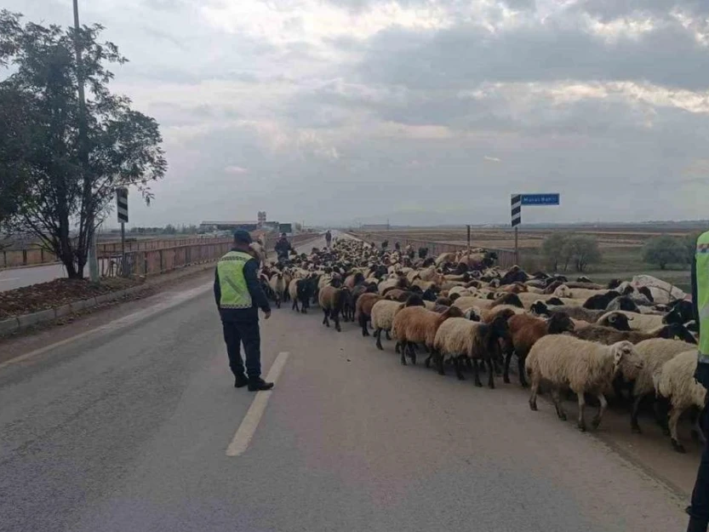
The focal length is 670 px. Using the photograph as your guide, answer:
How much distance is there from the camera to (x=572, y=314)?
1030cm

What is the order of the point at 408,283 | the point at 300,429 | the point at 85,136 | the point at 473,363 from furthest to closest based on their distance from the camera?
the point at 85,136
the point at 408,283
the point at 473,363
the point at 300,429

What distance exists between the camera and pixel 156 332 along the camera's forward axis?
1305cm

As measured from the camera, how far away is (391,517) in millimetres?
4402

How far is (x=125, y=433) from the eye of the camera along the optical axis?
6369mm

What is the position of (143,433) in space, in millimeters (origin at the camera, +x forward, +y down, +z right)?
(6349, 1572, -1976)

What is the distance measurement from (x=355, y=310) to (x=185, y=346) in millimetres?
3973

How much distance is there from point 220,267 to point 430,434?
140 inches

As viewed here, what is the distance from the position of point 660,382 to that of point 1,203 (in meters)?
12.8

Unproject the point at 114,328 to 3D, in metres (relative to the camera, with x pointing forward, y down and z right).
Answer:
(13.78, 1.26, -4.87)

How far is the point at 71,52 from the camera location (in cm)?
1927

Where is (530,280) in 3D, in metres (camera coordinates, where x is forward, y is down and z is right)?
(16.01, 0.35, 4.22)

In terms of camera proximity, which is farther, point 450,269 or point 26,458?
point 450,269

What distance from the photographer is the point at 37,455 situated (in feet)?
18.9

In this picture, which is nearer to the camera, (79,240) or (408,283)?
(408,283)

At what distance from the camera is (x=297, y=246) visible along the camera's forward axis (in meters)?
64.5

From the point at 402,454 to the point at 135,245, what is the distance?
41.4 metres

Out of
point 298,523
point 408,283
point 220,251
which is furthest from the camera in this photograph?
point 220,251

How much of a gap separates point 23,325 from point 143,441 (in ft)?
30.1

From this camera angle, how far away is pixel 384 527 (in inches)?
167

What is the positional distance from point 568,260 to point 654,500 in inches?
1007

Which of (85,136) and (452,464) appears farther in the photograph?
(85,136)

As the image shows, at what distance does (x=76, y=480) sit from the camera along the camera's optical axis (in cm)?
516
